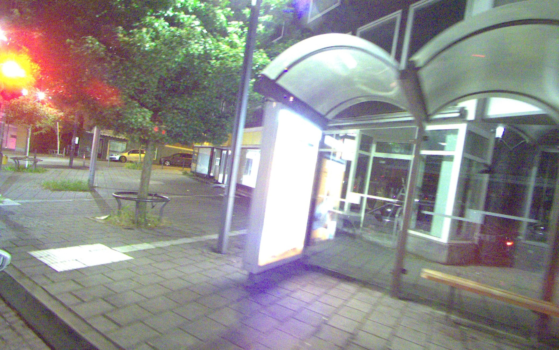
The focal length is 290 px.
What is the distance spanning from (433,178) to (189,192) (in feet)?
37.6

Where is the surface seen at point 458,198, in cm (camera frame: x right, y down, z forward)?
(398, 33, 642)

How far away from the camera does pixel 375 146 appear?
358 inches

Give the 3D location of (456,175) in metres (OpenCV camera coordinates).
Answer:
(3.83, -0.15, 6.28)

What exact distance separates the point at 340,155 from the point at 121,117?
264 inches

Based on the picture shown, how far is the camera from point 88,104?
5.37 m

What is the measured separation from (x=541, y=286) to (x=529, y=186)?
89.7 inches

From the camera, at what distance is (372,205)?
50.0 ft

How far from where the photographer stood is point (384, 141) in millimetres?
8931

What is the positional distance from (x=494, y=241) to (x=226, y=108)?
688cm

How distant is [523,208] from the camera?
6.66m

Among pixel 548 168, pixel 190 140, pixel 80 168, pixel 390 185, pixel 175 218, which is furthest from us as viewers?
pixel 80 168

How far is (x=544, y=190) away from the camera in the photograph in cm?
800

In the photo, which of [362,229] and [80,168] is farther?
[80,168]

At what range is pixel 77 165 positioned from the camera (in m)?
19.8

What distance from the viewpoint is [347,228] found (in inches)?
339

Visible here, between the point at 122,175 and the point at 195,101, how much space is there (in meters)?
13.7

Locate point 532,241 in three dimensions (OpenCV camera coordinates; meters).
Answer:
(5.72, 1.29, 6.53)

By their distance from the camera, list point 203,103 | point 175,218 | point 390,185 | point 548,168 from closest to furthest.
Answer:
point 203,103, point 175,218, point 548,168, point 390,185

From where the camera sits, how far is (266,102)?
3.46 m

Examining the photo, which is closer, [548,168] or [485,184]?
[485,184]

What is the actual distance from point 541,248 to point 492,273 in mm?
1526

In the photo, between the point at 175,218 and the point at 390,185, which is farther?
the point at 390,185
